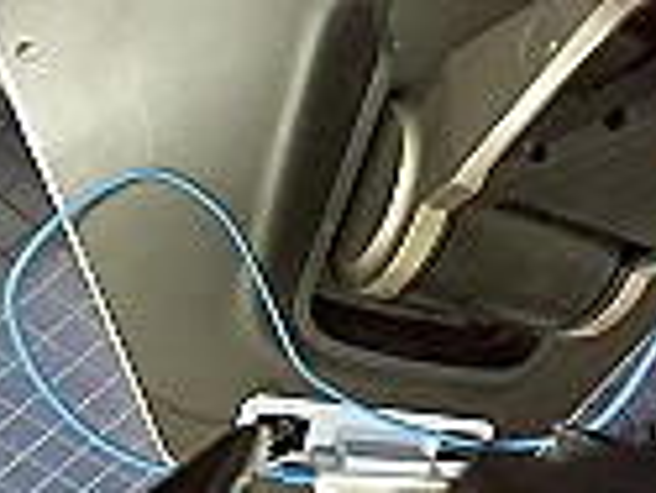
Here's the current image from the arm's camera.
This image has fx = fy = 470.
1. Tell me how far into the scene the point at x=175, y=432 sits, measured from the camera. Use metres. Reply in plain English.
From the viewpoint of this photo, the point at x=175, y=432 is 0.312 m away.
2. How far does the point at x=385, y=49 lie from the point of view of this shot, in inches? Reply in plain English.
The z-distance from the camera to the point at x=385, y=49 is 10.4 in.
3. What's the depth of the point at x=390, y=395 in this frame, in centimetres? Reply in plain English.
From the viewpoint of this photo, the point at x=390, y=395 is 35.6 cm away.
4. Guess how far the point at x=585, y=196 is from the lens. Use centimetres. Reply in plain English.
The point at x=585, y=196 has a depth from the camera of 21.7 cm.
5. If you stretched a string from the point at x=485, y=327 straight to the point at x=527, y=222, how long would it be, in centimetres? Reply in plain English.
The vector from the point at x=485, y=327 to the point at x=527, y=222 has a length of 17.7 cm.
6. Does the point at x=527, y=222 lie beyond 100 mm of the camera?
Yes.
